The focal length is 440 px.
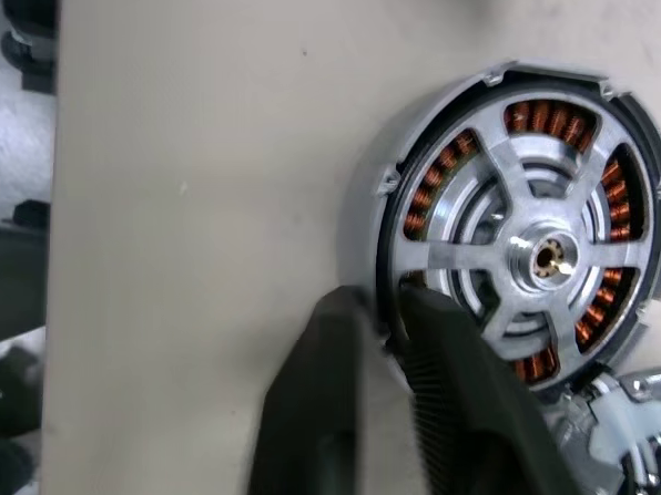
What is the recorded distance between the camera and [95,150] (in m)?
0.10

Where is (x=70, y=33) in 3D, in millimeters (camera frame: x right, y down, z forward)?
(-59, -49, 98)

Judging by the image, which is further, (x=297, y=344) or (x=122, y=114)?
(x=122, y=114)

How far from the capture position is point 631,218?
0.12 m

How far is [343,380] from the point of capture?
65 millimetres

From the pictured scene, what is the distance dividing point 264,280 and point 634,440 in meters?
0.11

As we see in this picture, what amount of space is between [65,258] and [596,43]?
0.559ft

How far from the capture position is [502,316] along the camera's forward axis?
108 mm

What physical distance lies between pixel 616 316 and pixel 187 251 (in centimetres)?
11.8

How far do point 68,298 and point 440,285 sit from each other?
0.297 ft

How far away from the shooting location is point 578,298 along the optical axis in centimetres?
11.7

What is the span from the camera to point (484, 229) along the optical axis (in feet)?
0.35

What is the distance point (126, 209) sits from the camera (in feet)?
0.35

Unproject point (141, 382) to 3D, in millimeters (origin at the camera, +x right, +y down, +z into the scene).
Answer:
(-49, 35, 113)

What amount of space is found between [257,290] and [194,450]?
48mm

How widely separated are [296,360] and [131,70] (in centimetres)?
8.0

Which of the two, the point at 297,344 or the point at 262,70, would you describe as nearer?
the point at 297,344

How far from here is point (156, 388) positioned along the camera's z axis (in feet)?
0.38

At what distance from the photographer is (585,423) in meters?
0.11

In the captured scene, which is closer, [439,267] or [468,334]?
[468,334]

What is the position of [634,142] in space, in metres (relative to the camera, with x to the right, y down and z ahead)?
(0.080, -0.028, 0.114)
